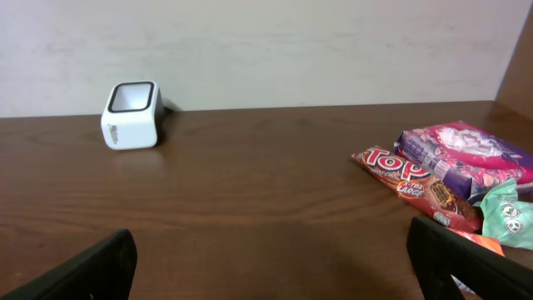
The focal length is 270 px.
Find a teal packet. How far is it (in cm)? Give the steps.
Pixel: (508, 212)
Endpoints: (506, 181), (506, 245)
Apparent size = 245 − 181 = 64 px
Physical size ≈ 6.7 cm
Distance = focal length × physical size ÷ apparent size = 270 × 6.7 ÷ 64 = 28.3 cm
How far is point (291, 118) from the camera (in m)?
0.56
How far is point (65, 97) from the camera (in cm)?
59.4
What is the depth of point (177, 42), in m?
0.54
